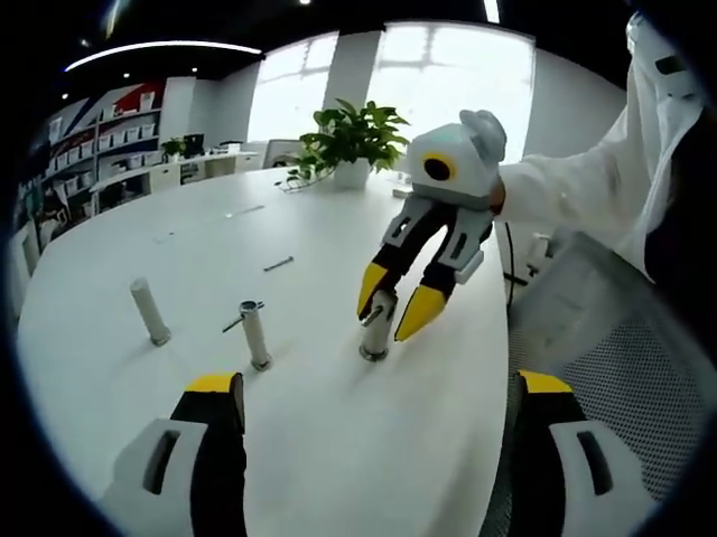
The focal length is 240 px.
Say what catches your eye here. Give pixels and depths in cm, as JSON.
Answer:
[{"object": "loose cotter pin", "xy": [278, 265], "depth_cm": 31.5}, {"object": "potted plant", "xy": [350, 144], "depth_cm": 75.1}]

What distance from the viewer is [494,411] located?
0.549 ft

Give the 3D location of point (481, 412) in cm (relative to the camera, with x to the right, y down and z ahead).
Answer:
(9.3, 12.1, 16.6)

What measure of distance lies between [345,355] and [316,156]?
0.744 meters

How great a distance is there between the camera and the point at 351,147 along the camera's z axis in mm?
751

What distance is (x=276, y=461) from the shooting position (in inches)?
4.31

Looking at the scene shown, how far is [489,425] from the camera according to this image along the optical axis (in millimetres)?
154

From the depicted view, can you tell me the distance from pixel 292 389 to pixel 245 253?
9.68 inches

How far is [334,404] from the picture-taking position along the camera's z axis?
16.1 centimetres

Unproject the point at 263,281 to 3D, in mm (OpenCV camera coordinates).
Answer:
(-140, 10, 277)

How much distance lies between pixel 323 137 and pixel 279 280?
2.190 ft

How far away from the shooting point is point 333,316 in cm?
25.0

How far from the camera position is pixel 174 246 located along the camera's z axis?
304 mm

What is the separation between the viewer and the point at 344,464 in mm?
119

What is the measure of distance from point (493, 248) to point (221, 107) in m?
5.570

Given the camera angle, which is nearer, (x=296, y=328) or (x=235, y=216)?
(x=296, y=328)

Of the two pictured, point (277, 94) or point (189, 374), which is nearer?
point (189, 374)

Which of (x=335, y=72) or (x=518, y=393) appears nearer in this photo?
(x=518, y=393)
